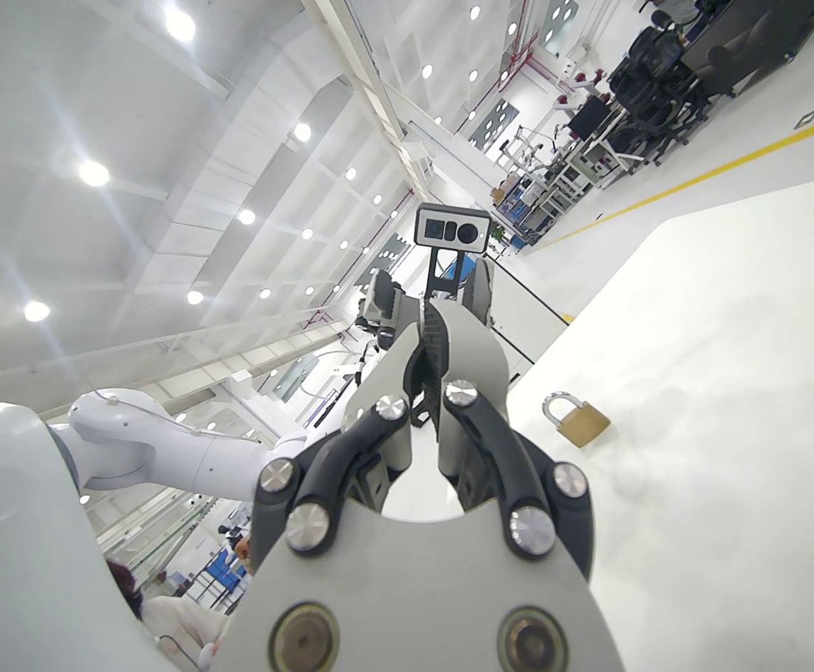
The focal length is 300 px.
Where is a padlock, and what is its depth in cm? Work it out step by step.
Position in the image: (577, 421)
Endpoints: (560, 433), (585, 401)
Apparent span = √((585 − 560)² + (433 − 401)²) = 41 px
Actual span ≈ 4.2 cm
Distance = focal length × actual span ÷ apparent span = 300 × 4.2 ÷ 41 = 30.7 cm
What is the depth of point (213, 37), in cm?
243.1
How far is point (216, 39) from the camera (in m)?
2.457
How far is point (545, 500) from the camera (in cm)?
6.1
